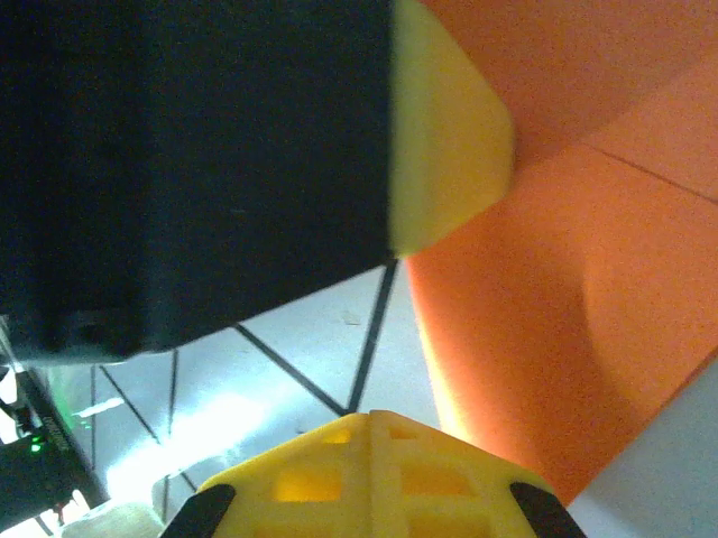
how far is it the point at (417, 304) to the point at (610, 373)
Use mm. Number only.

43

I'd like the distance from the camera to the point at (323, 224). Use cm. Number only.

5.9

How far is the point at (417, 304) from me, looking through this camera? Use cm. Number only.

10.8

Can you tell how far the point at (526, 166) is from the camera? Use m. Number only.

0.087

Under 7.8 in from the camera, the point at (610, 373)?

yes

